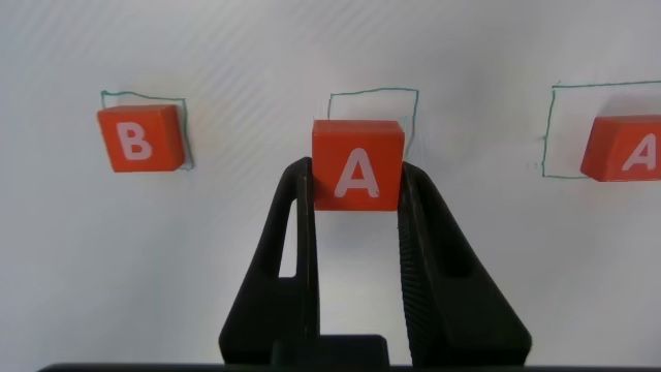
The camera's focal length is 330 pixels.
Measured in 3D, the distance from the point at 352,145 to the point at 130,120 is 10 cm.
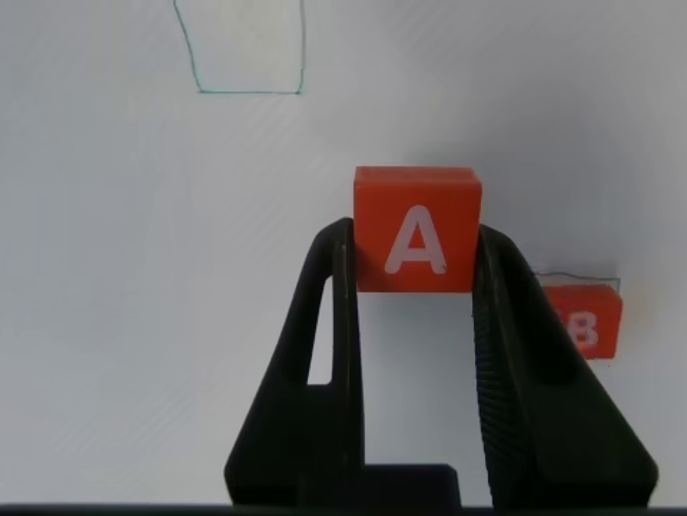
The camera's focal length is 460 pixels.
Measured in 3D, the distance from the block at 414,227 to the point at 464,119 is 9 cm.
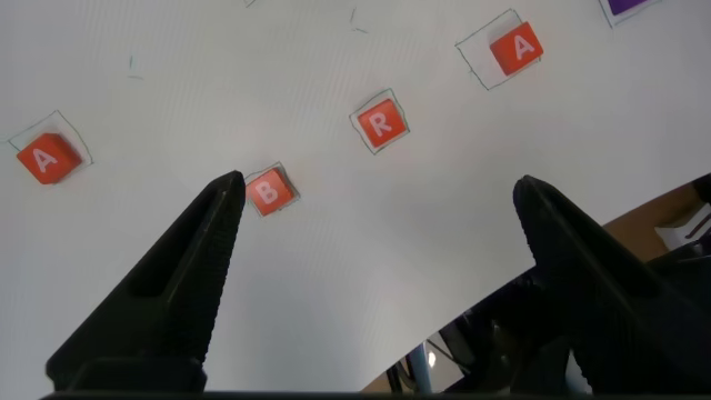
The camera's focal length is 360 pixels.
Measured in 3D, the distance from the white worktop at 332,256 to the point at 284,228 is 5 cm.
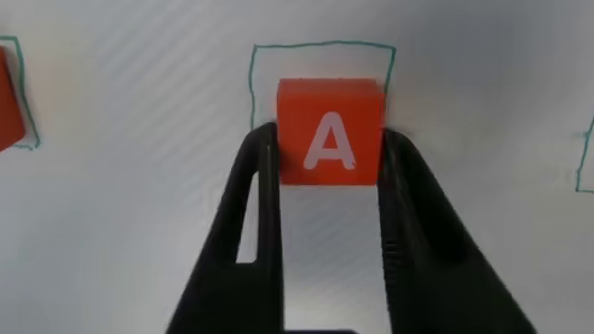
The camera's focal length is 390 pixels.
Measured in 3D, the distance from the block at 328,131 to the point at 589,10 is 8 cm.
